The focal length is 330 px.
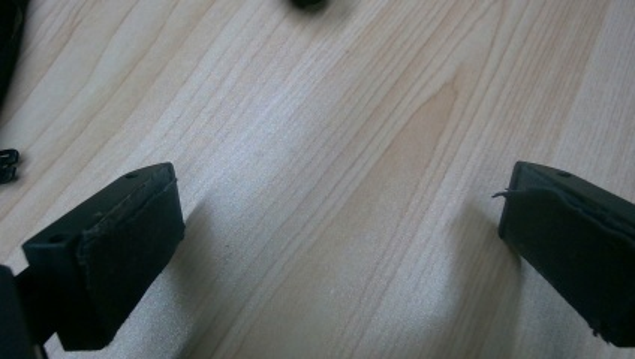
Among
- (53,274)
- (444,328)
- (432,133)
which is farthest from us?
(432,133)

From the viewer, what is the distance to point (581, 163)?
10.9cm

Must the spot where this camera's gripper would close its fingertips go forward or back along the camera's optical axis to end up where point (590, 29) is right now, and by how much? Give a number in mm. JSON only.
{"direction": "forward", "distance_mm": 19}

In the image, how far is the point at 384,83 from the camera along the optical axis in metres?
0.119

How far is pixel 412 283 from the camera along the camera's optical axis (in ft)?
0.308

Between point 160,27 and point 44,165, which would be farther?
point 160,27

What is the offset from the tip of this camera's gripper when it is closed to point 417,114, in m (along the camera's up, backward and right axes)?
(0.025, -0.002, 0.025)

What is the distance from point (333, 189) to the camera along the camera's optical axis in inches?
4.07

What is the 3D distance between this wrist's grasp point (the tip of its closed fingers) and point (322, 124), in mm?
22

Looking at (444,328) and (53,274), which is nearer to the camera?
(53,274)

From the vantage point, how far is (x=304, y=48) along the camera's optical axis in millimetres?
124

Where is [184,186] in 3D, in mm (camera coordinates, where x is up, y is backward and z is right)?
(-2, -103, -42)

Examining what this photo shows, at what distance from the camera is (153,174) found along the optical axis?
74mm

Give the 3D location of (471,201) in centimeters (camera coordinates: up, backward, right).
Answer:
(-0.7, -10.3, 4.9)

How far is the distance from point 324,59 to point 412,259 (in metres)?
0.078

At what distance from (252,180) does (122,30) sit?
0.084m

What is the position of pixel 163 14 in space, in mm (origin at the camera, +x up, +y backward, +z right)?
(67, -130, -62)

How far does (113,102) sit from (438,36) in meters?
0.124

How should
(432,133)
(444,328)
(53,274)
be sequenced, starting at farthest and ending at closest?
(432,133), (444,328), (53,274)

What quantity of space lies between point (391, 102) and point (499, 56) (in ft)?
0.160

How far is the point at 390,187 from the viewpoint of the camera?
0.341 ft

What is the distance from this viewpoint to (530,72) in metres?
0.122

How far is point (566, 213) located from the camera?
0.067 meters

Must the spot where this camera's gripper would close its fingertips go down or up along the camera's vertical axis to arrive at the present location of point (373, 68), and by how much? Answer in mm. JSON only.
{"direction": "up", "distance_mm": 44}

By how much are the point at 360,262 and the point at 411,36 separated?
0.090 metres

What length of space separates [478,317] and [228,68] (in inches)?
4.57
